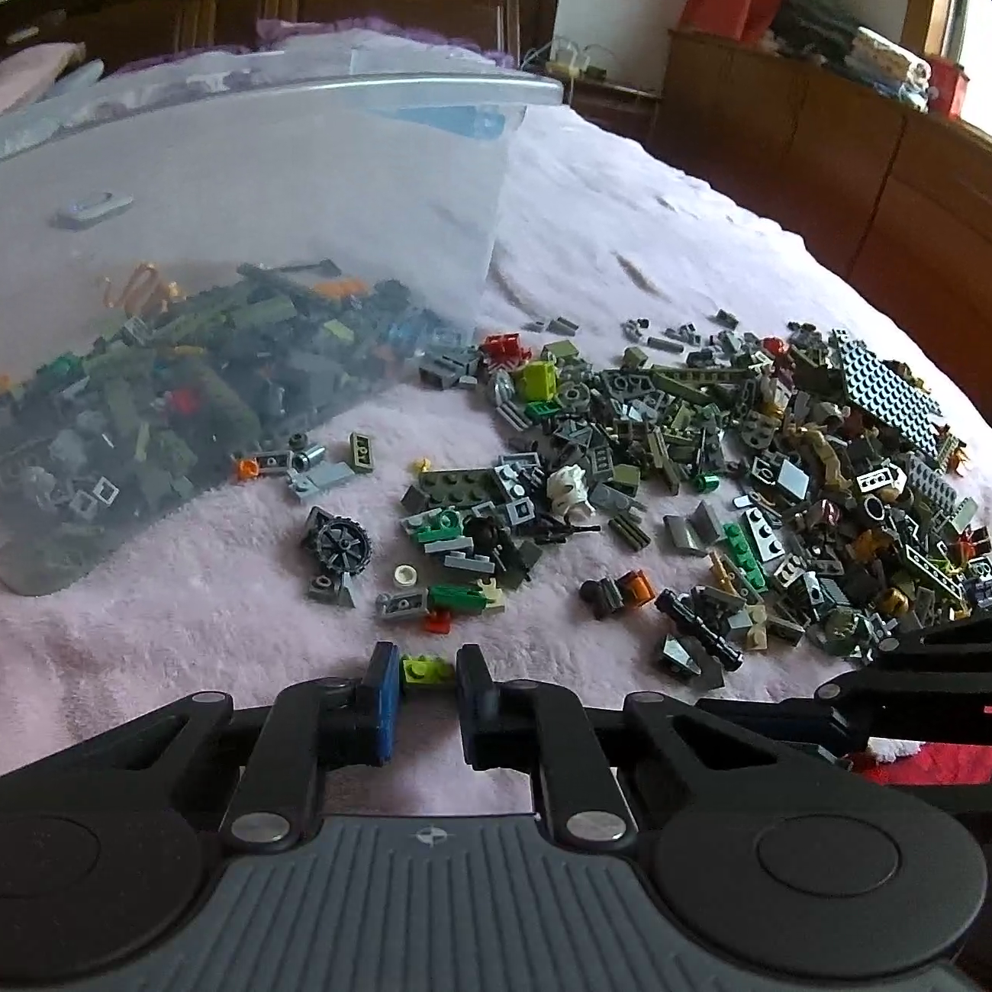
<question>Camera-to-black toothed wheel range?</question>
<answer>The black toothed wheel sits about 19.0 centimeters away.</answer>
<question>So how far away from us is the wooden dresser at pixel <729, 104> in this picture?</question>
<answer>It's 126.9 centimeters away.</answer>
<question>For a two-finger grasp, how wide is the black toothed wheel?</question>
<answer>2.0 centimeters, roughly.</answer>
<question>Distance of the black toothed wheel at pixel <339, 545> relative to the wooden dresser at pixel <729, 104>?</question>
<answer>They're about 198.8 centimeters apart.</answer>
